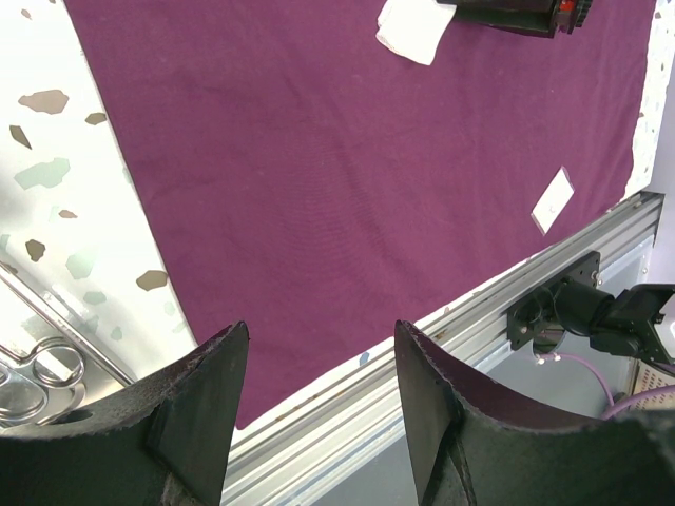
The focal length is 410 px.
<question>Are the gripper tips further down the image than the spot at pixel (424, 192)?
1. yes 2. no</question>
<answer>1.</answer>
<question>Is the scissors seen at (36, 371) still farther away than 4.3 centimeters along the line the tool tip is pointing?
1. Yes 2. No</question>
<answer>2.</answer>
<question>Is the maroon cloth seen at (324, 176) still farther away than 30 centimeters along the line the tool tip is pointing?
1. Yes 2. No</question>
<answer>2.</answer>
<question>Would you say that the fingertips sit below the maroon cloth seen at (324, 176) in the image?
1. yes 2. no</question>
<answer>1.</answer>
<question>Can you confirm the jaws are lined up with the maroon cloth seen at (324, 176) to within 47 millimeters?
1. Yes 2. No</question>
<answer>2.</answer>
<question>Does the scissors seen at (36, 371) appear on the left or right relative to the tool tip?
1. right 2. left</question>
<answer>2.</answer>
